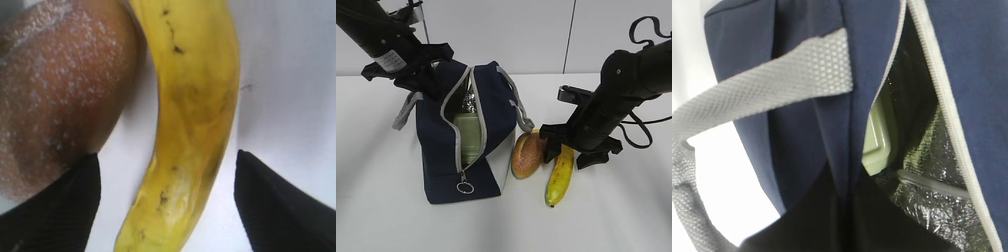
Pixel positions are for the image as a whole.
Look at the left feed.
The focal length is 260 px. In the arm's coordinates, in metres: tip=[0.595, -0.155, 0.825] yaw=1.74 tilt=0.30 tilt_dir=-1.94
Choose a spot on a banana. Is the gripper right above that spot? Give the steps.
Banana: pixel (183, 121)
Spot straight below the gripper: (166, 170)
Gap right in the picture ≈ 0.008 m
Gap up in the picture ≈ 0.026 m
Picture right, in the arm's axes = (cos(yaw), sin(yaw)) = (cos(1.74), sin(1.74)) = (-0.168, 0.986)
Picture up, in the arm's axes = (-sin(yaw), cos(yaw)) = (-0.986, -0.168)
Move = gap right * picture right + gap up * picture up = 0.008 * (-0.168, 0.986) + 0.026 * (-0.986, -0.168) = (-0.027, 0.004) m
Goal = tip + move = (0.595, -0.155) + (-0.027, 0.004) = (0.568, -0.151) m
Length of the move = sqrt((-0.027)^2 + 0.004^2) = 0.027 m
Lined up (within 0.02 m)? 0.027 >= 0.02, so no
